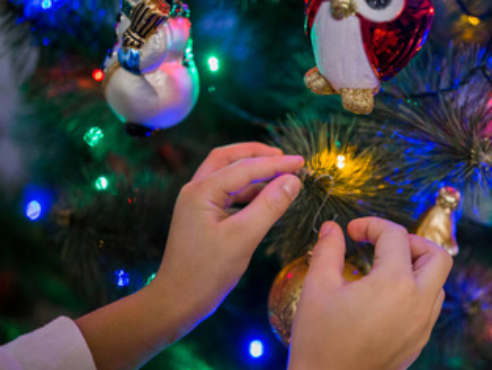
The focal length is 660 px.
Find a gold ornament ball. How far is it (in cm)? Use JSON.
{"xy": [293, 295], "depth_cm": 37.6}
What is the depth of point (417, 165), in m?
0.40
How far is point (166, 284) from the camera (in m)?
0.38
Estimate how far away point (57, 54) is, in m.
0.48
